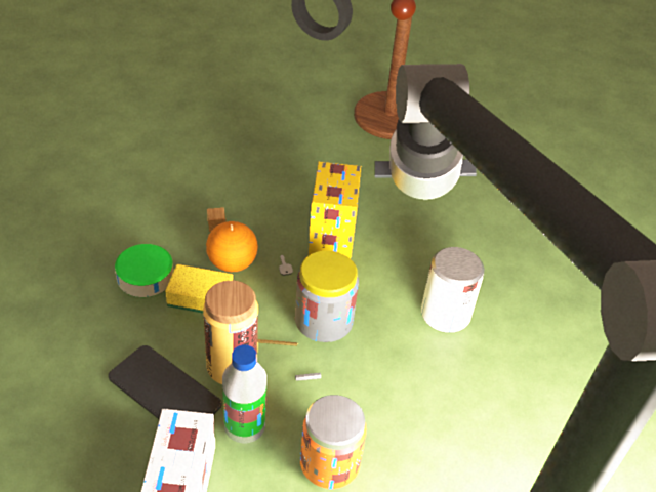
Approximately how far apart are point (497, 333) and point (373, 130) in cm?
48.4

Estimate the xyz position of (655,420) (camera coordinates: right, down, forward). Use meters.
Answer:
(0.445, 0.237, 1.154)

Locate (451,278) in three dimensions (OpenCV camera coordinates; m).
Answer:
(0.170, 0.044, 1.164)

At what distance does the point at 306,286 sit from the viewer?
114.3cm

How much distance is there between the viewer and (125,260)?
1.248 meters

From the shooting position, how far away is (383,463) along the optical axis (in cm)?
107.9

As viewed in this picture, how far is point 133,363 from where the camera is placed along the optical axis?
45.35 inches

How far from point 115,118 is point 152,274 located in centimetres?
43.4

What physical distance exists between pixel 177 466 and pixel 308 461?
158mm

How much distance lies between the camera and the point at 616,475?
1.091 m

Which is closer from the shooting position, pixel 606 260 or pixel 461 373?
pixel 606 260

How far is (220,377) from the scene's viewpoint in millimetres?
1130

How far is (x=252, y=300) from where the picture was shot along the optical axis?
41.86 inches

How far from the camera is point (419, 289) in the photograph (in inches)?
50.94

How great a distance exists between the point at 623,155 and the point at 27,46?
3.867ft

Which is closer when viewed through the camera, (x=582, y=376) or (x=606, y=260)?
(x=606, y=260)

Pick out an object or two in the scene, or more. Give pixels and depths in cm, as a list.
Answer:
- sponge [192, 287]: 121.9 cm
- box [334, 208]: 119.3 cm
- phone [161, 384]: 113.0 cm
- can [144, 270]: 123.7 cm
